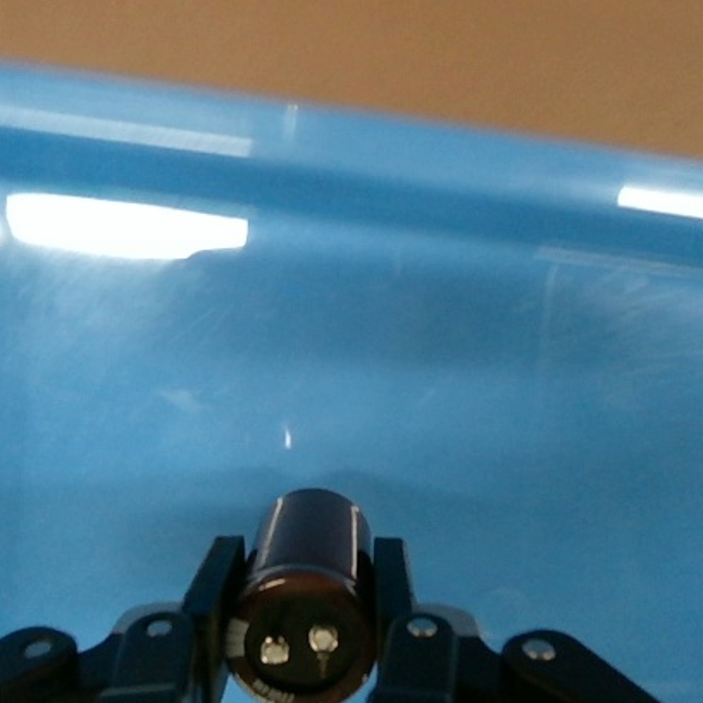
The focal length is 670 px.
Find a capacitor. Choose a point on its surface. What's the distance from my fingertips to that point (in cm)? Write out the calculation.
Where the fingertips would meet: at (306, 601), depth ≈ 16.4 cm
Capacitor: at (302, 638), depth ≈ 12.5 cm
Forward = object depth - fingertip depth = 12.5 - 16.4 = -3.9 cm
Right of the fingertips ≈ 0.2 cm
Down from the fingertips ≈ -0.8 cm
Straight-line distance = sqrt(forward^2 + right^2 + down^2) = sqrt((-3.9)^2 + 0.2^2 + (-0.8)^2) = 4.0 cm
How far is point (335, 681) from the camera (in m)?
0.125
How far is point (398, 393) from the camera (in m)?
0.191
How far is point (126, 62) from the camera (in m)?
0.176
